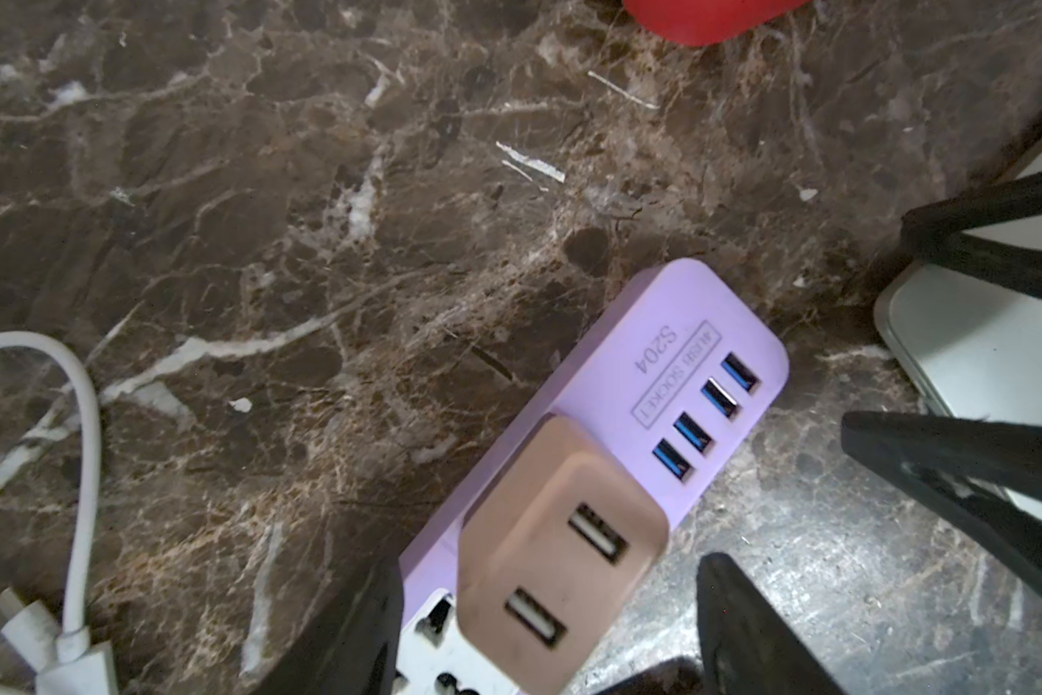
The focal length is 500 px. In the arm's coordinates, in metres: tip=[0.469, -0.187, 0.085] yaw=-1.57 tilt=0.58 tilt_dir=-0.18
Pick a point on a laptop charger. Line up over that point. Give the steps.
Laptop charger: pixel (557, 563)
Spot straight below the gripper: (545, 578)
Gap right in the picture ≈ 0.001 m
Gap up in the picture ≈ 0.005 m
Picture right, in the arm's axes = (cos(yaw), sin(yaw)) = (cos(-1.57), sin(-1.57)) = (0.001, -1.000)
Picture up, in the arm's axes = (-sin(yaw), cos(yaw)) = (1.000, 0.001)
Move = gap right × picture right + gap up × picture up = 0.001 × (0.001, -1.000) + 0.005 × (1.000, 0.001) = (0.005, -0.001) m
Goal = tip + move = (0.469, -0.187) + (0.005, -0.001) = (0.474, -0.188) m
Length of the move = √(0.005² + (-0.001)²) = 0.005 m
Lined up already (within 0.02 m)? 0.005 < 0.02, so yes
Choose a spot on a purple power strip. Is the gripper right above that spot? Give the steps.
Purple power strip: pixel (686, 349)
Spot straight below the gripper: (545, 578)
Gap right in the picture ≈ 0.046 m
Gap up in the picture ≈ 0.042 m
Picture right, in the arm's axes = (cos(yaw), sin(yaw)) = (cos(-1.57), sin(-1.57)) = (0.001, -1.000)
Picture up, in the arm's axes = (-sin(yaw), cos(yaw)) = (1.000, 0.001)
Move = gap right × picture right + gap up × picture up = 0.046 × (0.001, -1.000) + 0.042 × (1.000, 0.001) = (0.042, -0.046) m
Goal = tip + move = (0.469, -0.187) + (0.042, -0.046) = (0.511, -0.233) m
Length of the move = √(0.042² + (-0.046)²) = 0.062 m
Lined up (within 0.02 m)? 0.062 ≥ 0.02, so no
